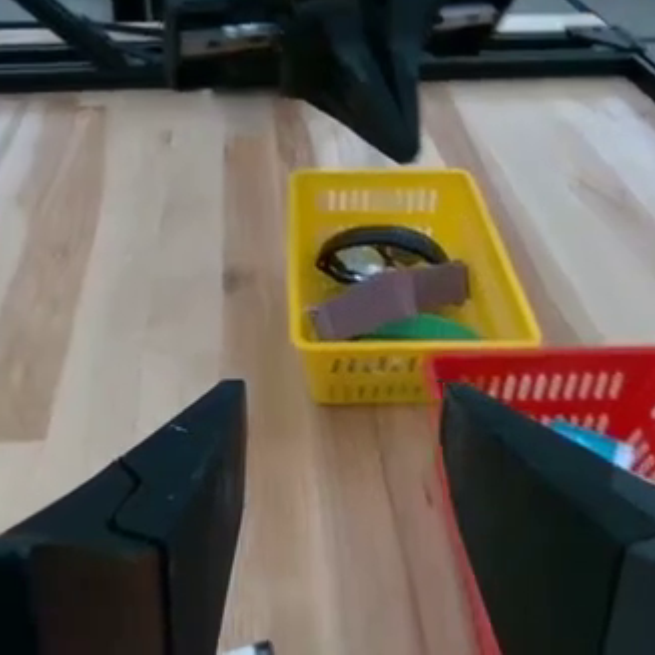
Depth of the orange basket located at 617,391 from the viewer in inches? 11.5 in
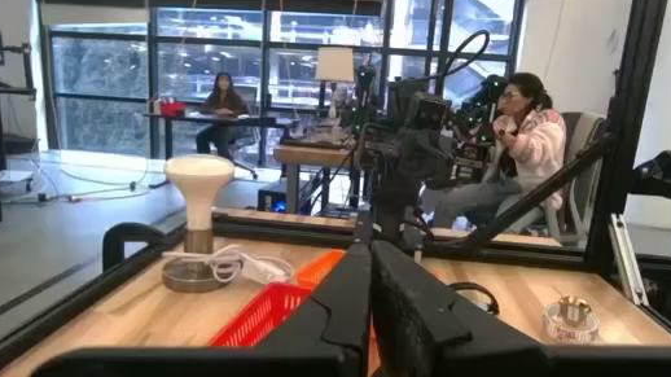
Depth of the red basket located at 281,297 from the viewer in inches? 18.6 in
